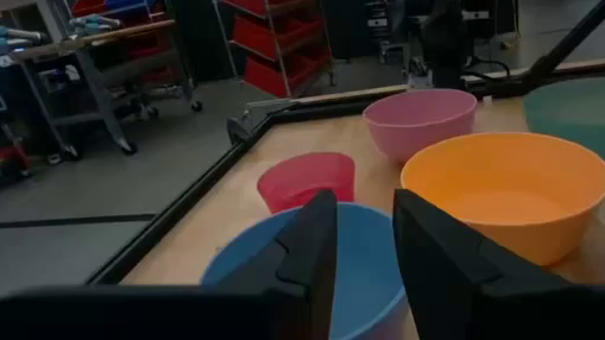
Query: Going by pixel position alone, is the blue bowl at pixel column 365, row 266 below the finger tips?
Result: Yes.
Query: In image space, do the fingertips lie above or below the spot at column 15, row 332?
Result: Above.
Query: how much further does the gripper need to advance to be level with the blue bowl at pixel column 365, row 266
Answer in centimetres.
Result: 17.7 centimetres.
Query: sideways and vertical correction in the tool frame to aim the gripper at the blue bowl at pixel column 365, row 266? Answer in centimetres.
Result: 1.6 centimetres right; 15.9 centimetres down.
